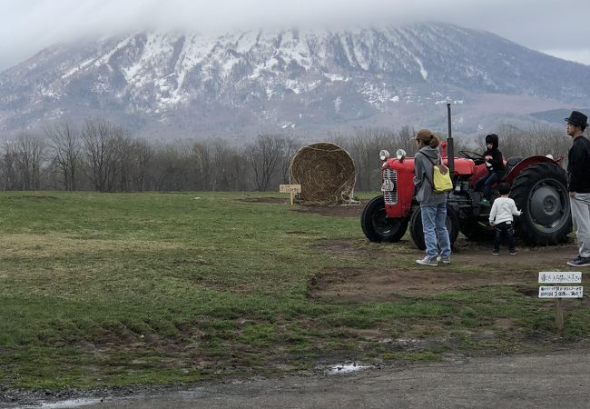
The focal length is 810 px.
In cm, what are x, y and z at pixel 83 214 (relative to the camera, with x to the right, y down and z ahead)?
(-629, 31, 2402)

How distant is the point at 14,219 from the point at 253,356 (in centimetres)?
1563

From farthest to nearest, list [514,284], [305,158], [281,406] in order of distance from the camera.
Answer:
[305,158] → [514,284] → [281,406]

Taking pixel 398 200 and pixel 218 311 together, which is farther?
pixel 398 200

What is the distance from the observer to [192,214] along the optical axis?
26.6 meters

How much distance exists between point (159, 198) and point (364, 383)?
31.8 meters

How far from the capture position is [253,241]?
1688 cm

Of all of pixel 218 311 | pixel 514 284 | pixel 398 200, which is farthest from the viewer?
pixel 398 200

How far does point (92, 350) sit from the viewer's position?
25.0 feet

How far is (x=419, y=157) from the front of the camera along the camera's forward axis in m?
12.8

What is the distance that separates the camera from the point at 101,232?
1867 centimetres

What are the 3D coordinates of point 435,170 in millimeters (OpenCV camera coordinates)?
(2210, -536, 12695)

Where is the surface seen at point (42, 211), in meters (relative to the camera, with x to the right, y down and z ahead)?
(-7.74, 0.21, 24.66)

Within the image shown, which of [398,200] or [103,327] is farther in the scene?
[398,200]

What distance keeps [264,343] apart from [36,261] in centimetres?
583

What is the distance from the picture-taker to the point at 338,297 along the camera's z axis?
9.87 meters

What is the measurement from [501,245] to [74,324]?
31.7 ft

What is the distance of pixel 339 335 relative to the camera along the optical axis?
319 inches

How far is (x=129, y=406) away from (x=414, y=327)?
3.47 metres

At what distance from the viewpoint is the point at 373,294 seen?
399 inches

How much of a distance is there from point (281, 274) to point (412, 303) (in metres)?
2.70

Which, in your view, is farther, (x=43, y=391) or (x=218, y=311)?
(x=218, y=311)

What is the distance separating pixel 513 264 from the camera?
12.7 metres
